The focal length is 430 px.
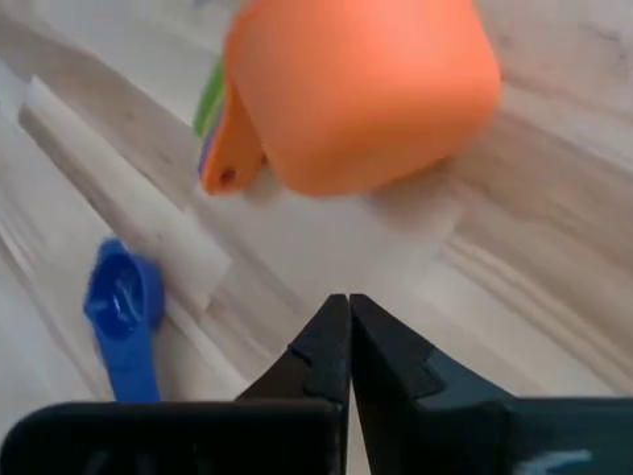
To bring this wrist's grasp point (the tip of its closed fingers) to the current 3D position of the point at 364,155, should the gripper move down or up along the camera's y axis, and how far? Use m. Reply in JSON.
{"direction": "up", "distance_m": 0.044}

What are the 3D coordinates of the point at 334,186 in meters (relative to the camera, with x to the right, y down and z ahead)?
(0.006, -0.017, 0.144)

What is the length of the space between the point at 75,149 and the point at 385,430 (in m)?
0.326

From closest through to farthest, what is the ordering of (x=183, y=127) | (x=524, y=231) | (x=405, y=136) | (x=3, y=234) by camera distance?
1. (x=405, y=136)
2. (x=524, y=231)
3. (x=183, y=127)
4. (x=3, y=234)

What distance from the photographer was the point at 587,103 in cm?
15.1

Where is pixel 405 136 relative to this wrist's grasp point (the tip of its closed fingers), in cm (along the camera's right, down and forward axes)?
(1.7, -4.8, 1.7)

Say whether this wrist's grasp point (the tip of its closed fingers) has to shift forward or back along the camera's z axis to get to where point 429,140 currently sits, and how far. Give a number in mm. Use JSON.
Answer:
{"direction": "forward", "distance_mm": 26}

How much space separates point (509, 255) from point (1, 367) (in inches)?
15.44

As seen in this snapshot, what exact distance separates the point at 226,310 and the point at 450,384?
7.04 inches

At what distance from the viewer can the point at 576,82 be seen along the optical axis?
0.502 feet

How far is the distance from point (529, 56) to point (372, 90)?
87 millimetres

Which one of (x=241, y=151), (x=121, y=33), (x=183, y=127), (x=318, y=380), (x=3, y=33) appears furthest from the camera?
(x=3, y=33)

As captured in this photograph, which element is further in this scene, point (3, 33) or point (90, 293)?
point (3, 33)

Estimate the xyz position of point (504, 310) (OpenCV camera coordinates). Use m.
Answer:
(0.069, 0.027, 0.158)

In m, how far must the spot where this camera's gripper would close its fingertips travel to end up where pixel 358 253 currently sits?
0.083

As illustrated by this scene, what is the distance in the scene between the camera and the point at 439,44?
4.58 inches

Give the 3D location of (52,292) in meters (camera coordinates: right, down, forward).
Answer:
(-0.198, 0.041, 0.316)

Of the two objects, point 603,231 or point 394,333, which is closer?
point 394,333

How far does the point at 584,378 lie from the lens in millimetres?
143

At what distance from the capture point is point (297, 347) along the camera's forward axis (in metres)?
0.074

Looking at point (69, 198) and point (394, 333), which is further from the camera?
point (69, 198)

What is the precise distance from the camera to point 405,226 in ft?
0.592

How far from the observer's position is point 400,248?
181 mm

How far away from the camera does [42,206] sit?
0.334 meters

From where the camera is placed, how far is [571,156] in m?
0.151

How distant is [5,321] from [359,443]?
1.059 ft

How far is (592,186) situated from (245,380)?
17.3 cm
